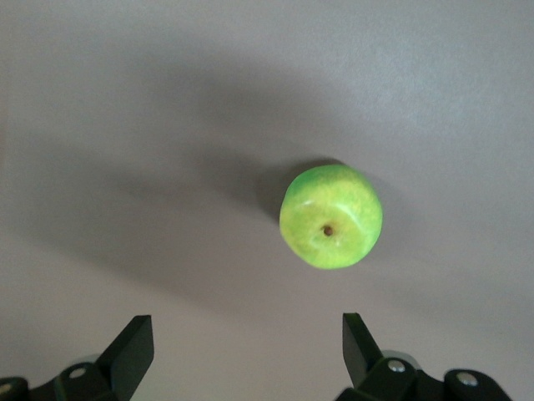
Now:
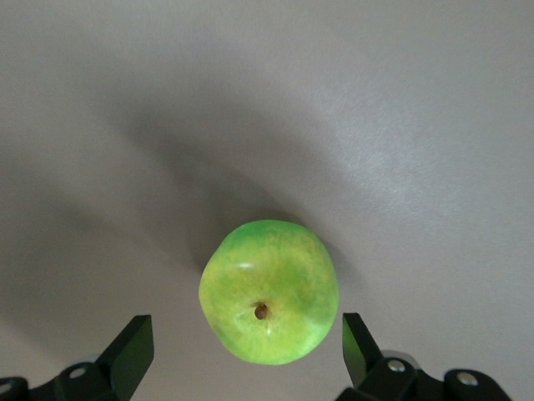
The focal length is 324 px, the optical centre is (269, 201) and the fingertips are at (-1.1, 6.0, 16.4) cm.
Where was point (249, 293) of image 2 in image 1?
[316, 219]
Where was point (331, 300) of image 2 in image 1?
[376, 209]
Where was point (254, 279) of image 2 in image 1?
[317, 209]
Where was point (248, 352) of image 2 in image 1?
[326, 261]
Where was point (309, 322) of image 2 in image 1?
[363, 228]
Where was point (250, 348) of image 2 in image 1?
[327, 258]
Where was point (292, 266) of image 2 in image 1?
[341, 193]
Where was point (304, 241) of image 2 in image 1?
[345, 174]
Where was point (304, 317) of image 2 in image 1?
[359, 225]
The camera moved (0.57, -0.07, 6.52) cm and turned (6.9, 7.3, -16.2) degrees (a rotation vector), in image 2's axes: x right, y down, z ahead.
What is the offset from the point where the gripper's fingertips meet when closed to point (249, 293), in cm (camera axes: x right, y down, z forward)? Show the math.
Match in image 1: (316, 219)
Lens distortion: small
Corrected for the turn = (316, 219) rotated by (-6.9, -7.3, 16.2) degrees = (263, 265)
Disparity in y = 265 - 293 = -28 px
Pixels from centre = 265 - 201 = 64 px
Depth = (focal length · move down - pixels from centre · move ahead) / disparity = (324 · (-0.07) - 64 · 6.52) / (-28) = (-22.68 - 417.28) / (-28) = -439.96 / (-28) = 15.7 cm
Right of the camera = (x - centre x) · depth / focal length = (249 - 269) · 15.7 / 324 = -1.0 cm
Down from the camera = (y - centre y) · depth / focal length = (293 - 201) · 15.7 / 324 = 4.5 cm
Offset = (right, down, depth) - fingertips = (-1.0, 4.5, 15.7) - (-1.1, 6.0, 16.4) = (0.1, -1.5, -0.7) cm
Would the fingertips close on that exact spot? maybe
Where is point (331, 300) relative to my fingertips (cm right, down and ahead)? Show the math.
Match in image 1: (376, 209)
Lens distortion: small
Corrected for the turn = (376, 209) rotated by (-6.9, -7.3, 16.2) degrees = (322, 270)
Disparity in y = 270 - 300 = -30 px
Pixels from centre = 270 - 201 = 69 px
Depth = (focal length · move down - pixels from centre · move ahead) / disparity = (324 · (-0.07) - 69 · 6.52) / (-30) = (-22.68 - 449.88) / (-30) = -472.56 / (-30) = 15.8 cm
Right of the camera = (x - centre x) · depth / focal length = (331 - 269) · 15.8 / 324 = 3.0 cm
Down from the camera = (y - centre y) · depth / focal length = (300 - 201) · 15.8 / 324 = 4.8 cm
Offset = (right, down, depth) - fingertips = (3.0, 4.8, 15.8) - (-1.1, 6.0, 16.4) = (4.1, -1.2, -0.6) cm
Would the fingertips close on that exact spot? maybe
